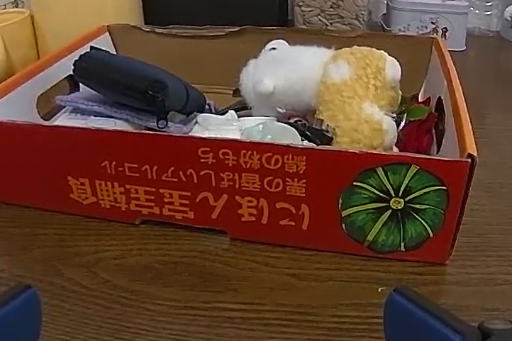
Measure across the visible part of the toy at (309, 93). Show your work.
Actual size ≈ 12.0 cm
Endpoints: (240, 87), (399, 101)
Size in pixels = sqrt((399 - 240)^2 + (101 - 87)^2) = 160 px
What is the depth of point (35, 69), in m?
0.419
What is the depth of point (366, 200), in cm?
27.4
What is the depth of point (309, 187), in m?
0.281
